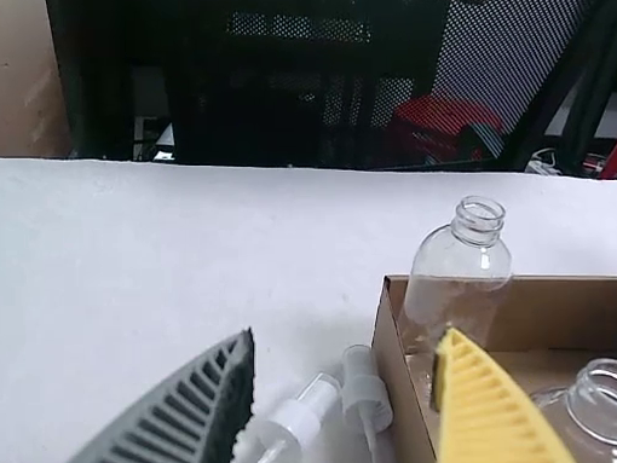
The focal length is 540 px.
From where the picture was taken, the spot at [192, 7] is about 66.1 cm away.
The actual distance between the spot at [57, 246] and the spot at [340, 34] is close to 43.2 cm.
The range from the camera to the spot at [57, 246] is 43.3 cm.
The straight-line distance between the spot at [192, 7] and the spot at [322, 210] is 34.6 cm.
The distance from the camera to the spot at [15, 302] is 38.2 cm.
